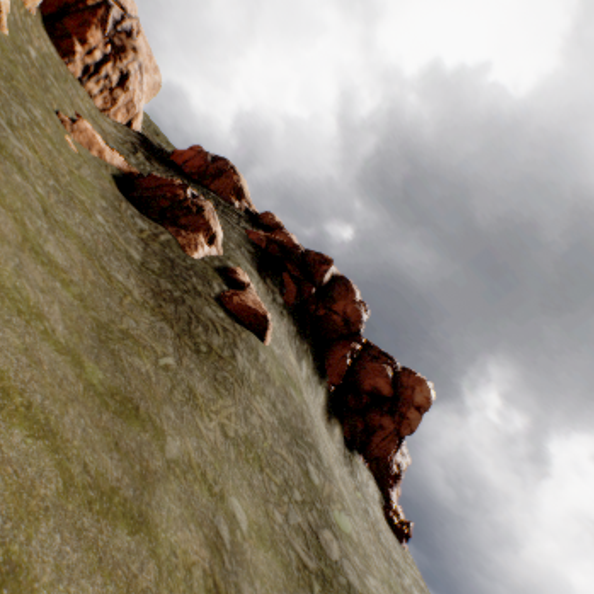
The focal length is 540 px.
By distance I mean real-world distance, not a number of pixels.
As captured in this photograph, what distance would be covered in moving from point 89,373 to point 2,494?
533 cm

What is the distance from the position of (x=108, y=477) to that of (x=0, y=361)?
3.30 meters

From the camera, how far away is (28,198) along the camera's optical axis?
1555 centimetres

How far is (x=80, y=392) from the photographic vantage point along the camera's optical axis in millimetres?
11794

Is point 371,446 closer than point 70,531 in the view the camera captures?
No

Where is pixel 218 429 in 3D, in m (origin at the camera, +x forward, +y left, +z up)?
(17.68, 2.67, -4.48)

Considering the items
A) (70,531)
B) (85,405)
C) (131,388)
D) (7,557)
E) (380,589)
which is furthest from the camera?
(380,589)

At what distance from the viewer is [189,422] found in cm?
1610

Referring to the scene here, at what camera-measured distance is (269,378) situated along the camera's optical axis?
23771 millimetres

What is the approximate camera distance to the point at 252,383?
21.9 m

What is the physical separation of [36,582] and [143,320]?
1125 centimetres

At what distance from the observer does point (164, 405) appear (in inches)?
598

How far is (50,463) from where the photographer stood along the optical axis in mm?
9157

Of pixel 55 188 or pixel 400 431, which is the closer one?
pixel 55 188

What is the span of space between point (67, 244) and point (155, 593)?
10773mm

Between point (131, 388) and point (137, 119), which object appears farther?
point (137, 119)

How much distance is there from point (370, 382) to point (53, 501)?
34648mm

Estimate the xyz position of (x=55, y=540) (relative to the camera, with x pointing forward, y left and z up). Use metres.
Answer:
(8.20, 3.95, -3.98)

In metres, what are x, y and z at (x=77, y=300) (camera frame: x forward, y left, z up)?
(14.75, 6.20, -0.13)

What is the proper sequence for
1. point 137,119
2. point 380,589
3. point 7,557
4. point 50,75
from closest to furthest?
point 7,557 < point 380,589 < point 50,75 < point 137,119

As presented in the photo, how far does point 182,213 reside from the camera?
28.2 meters

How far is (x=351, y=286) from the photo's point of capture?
37.2 m

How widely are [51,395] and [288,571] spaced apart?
1023 cm
